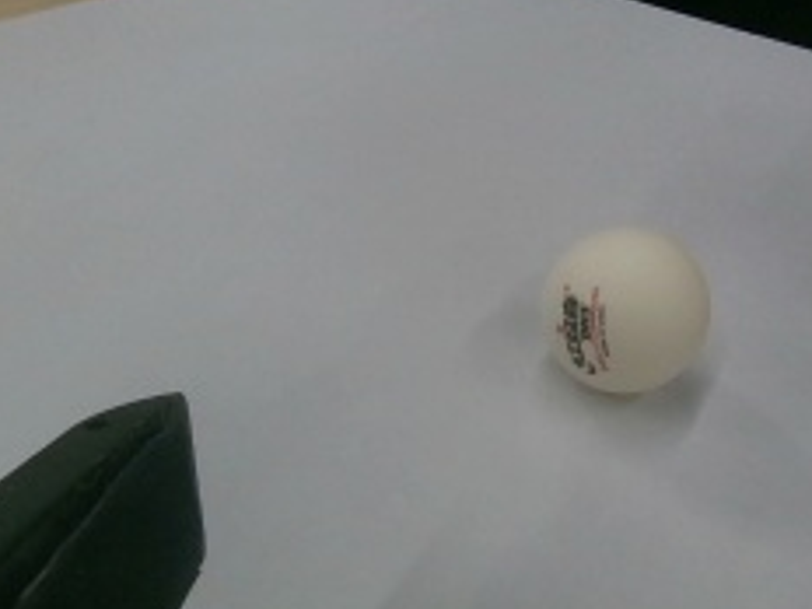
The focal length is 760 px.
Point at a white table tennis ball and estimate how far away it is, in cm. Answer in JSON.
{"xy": [624, 288], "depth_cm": 16.7}
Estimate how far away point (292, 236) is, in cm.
23.0
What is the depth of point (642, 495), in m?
0.170
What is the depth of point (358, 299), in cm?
21.1
